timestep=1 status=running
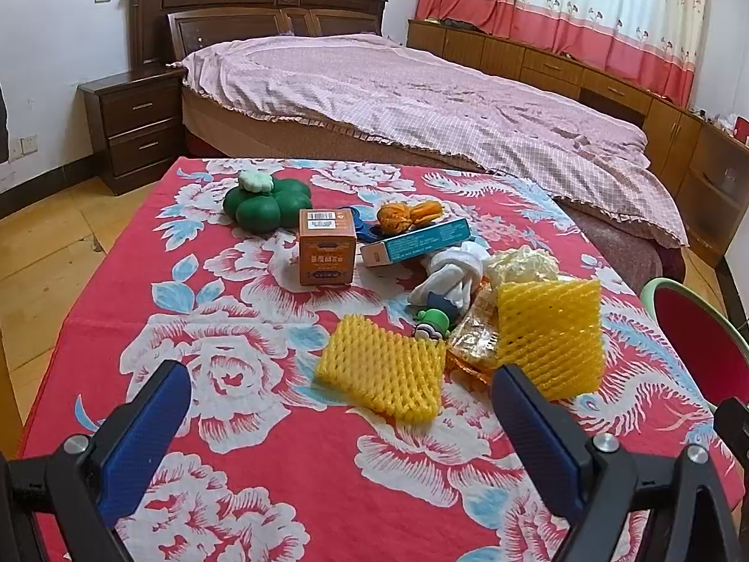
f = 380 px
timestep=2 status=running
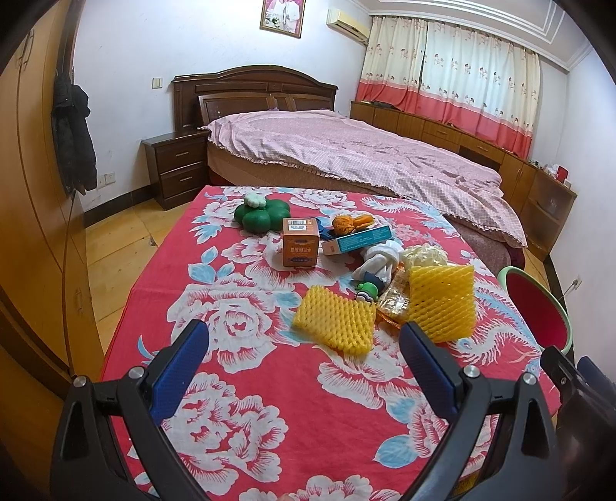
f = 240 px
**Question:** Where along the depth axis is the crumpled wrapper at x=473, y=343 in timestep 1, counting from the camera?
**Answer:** roughly 250 mm

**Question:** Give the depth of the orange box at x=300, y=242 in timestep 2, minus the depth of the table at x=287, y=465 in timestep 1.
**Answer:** 99 mm

